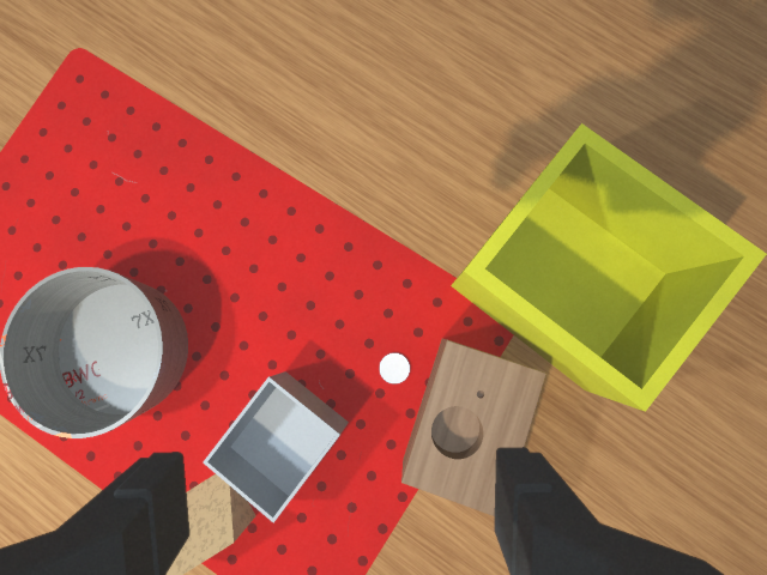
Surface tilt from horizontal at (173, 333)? 83°
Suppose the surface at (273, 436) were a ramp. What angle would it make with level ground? 0°
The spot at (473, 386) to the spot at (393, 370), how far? 70mm
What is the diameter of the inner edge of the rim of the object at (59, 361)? 105mm
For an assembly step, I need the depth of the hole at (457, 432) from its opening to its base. 16mm
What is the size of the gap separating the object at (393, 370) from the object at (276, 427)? 40mm
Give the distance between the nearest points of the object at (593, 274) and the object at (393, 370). 61mm
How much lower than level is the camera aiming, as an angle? 84°
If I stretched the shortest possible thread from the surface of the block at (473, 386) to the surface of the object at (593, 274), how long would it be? 12mm
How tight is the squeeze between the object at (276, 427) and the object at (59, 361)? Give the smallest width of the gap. 53mm
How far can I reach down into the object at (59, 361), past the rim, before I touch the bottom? 41mm
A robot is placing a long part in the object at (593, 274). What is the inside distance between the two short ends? 101mm
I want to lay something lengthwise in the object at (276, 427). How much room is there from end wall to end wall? 64mm
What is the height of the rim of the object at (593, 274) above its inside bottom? 74mm
